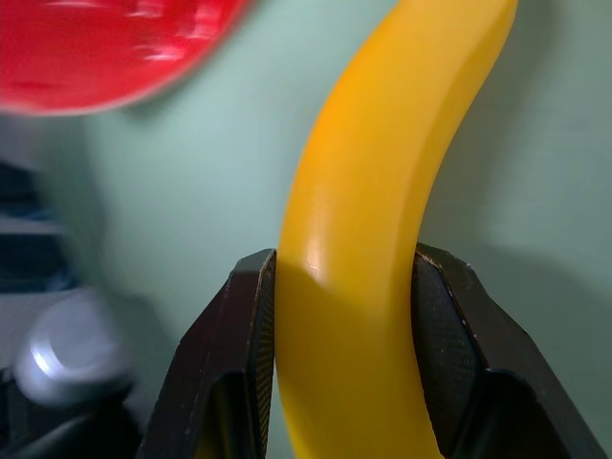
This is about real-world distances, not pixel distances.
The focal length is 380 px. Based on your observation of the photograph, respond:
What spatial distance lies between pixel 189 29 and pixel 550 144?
5.21 inches

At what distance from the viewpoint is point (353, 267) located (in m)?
0.079

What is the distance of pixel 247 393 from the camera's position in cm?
6.0

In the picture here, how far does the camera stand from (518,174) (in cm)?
10.6

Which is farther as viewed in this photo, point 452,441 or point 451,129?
point 451,129

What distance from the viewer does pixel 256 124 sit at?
0.137 m

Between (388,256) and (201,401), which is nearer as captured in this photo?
(201,401)

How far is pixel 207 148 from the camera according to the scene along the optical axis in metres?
0.142

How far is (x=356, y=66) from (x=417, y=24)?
0.055ft

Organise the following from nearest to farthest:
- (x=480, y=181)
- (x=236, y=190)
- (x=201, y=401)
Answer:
(x=201, y=401)
(x=480, y=181)
(x=236, y=190)

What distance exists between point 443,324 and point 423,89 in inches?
2.02

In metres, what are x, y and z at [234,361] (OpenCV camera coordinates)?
(-0.011, 0.021, 0.060)

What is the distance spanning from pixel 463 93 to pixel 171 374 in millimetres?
85

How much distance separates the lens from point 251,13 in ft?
0.469

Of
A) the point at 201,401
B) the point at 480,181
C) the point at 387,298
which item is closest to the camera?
the point at 201,401

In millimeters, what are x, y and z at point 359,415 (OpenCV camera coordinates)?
(11, 37, 75)

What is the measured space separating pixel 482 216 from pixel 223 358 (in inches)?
3.23

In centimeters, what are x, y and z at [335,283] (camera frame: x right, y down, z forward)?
(0.7, 1.1, 7.9)

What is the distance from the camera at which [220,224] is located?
0.136 meters

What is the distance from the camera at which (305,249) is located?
83 mm

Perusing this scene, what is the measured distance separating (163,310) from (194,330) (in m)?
0.083

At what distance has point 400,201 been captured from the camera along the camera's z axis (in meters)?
0.081

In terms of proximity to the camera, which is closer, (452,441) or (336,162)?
(452,441)
